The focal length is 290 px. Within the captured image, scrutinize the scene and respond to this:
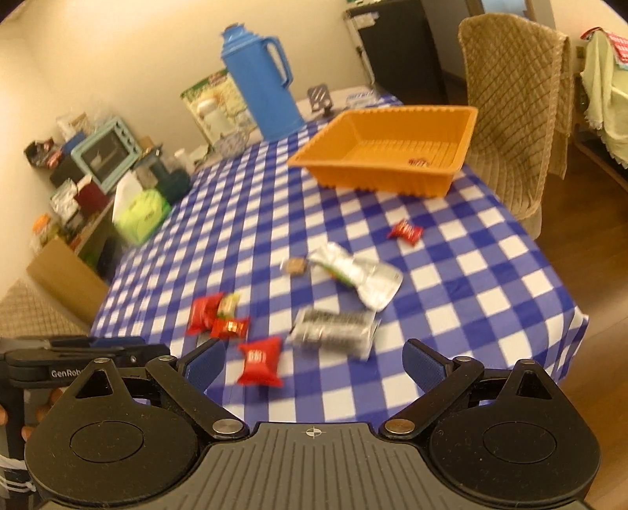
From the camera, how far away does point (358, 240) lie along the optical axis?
37.5 centimetres

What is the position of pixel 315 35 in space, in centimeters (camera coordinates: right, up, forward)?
(0.9, 110.4, 104.4)

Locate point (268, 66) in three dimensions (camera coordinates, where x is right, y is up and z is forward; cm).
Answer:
(-11.5, 52.7, 61.6)

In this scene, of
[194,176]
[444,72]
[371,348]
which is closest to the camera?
[371,348]

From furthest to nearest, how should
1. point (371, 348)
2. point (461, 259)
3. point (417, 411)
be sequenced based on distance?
point (461, 259)
point (371, 348)
point (417, 411)

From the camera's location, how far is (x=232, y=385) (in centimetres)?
29.9

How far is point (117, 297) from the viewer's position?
0.545 metres

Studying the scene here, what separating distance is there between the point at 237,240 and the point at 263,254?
8.0 centimetres

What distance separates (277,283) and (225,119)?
0.666 metres

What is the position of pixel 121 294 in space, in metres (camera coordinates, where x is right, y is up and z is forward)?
(-0.422, -0.050, 0.546)

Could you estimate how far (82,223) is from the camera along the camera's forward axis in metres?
1.011

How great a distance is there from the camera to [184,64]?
1.096 m

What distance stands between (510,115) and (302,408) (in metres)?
0.936

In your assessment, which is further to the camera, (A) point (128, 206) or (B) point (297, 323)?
(A) point (128, 206)

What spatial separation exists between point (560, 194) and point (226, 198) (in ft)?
5.334

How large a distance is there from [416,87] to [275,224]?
97.0cm

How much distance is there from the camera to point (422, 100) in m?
1.011

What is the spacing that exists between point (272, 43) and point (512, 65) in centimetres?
65.8

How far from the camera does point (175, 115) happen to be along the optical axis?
1.307 metres

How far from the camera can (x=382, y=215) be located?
386 millimetres

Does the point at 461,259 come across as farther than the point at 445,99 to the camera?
No

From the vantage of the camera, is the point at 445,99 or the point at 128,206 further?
the point at 445,99

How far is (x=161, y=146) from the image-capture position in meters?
0.658
